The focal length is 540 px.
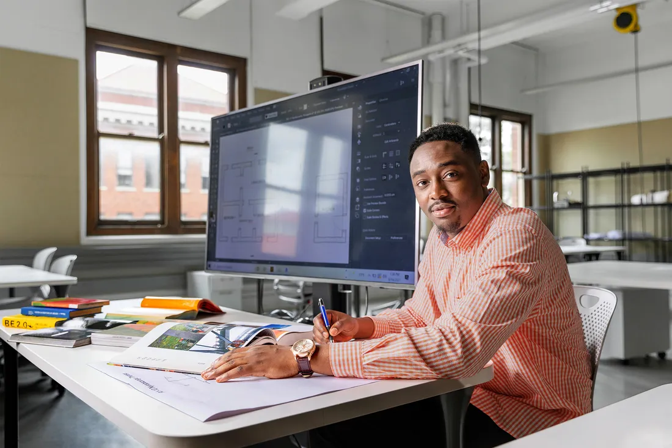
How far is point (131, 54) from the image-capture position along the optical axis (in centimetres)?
538

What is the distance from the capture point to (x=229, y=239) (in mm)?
2039

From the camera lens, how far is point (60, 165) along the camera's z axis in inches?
189

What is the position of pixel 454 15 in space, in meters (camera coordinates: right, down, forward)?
(1.67, -2.94, 7.66)

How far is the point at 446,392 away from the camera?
0.97 metres

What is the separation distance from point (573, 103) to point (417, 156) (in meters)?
8.90

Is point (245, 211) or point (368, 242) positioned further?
point (245, 211)

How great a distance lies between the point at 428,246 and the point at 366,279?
7.9 inches

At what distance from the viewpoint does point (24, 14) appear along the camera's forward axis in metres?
4.64

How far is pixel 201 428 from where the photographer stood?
71 cm

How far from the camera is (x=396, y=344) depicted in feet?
3.21

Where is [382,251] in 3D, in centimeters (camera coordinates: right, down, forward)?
(13, 8, 153)

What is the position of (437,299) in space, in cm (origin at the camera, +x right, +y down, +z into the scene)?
(27, 20, 144)

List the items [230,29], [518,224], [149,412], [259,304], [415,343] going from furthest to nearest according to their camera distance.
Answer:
[230,29], [259,304], [518,224], [415,343], [149,412]

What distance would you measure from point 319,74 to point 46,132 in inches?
123

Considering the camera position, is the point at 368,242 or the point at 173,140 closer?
the point at 368,242

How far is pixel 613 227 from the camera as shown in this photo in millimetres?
8430

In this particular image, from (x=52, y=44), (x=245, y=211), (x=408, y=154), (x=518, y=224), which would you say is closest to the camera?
(x=518, y=224)

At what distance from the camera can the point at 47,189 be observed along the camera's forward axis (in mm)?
4742

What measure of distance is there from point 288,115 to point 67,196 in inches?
149

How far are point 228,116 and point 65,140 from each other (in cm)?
342

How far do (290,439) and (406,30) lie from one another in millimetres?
7076
